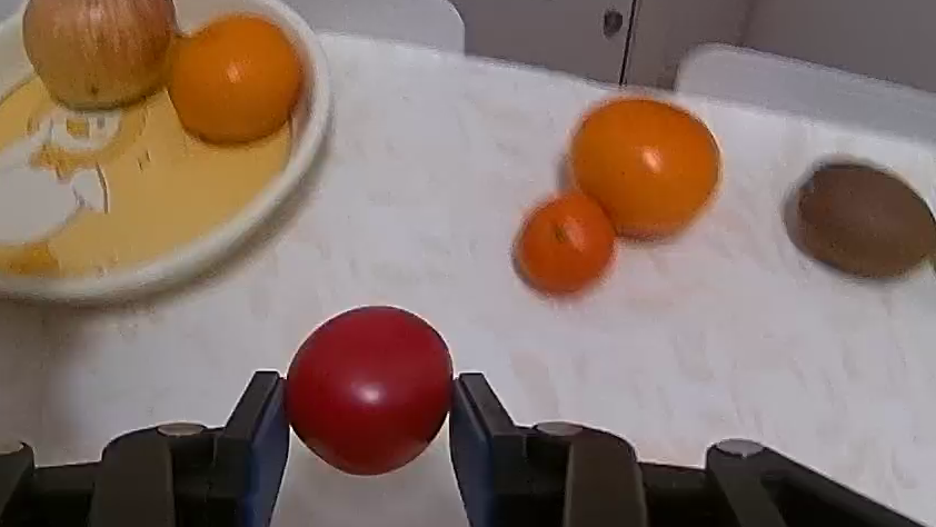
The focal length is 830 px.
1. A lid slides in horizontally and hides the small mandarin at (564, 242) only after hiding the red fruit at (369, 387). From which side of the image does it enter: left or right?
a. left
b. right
a
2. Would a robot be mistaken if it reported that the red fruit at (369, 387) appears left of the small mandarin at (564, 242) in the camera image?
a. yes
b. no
b
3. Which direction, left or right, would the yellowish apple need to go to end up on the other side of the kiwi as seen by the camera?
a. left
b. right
b
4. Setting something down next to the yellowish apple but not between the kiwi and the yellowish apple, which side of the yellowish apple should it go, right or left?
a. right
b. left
b
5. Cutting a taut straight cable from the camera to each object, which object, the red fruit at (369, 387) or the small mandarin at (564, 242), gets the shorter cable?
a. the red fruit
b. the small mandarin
a
